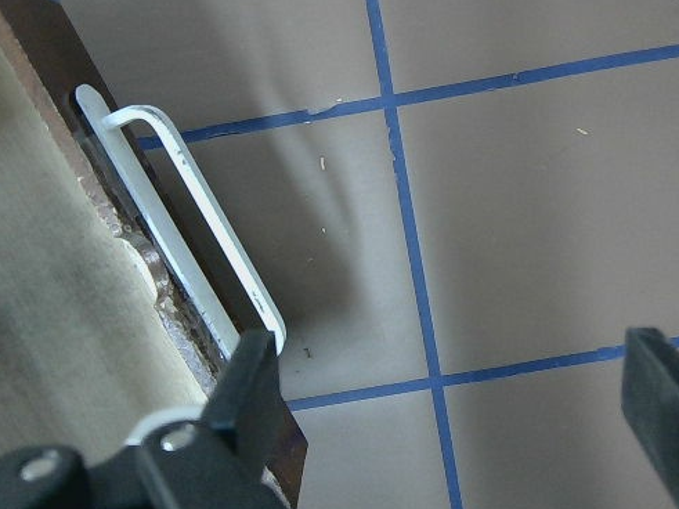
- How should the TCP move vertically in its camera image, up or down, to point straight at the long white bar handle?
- Shift up.
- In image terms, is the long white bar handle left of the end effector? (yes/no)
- yes
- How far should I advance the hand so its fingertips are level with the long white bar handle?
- It's 196 millimeters.
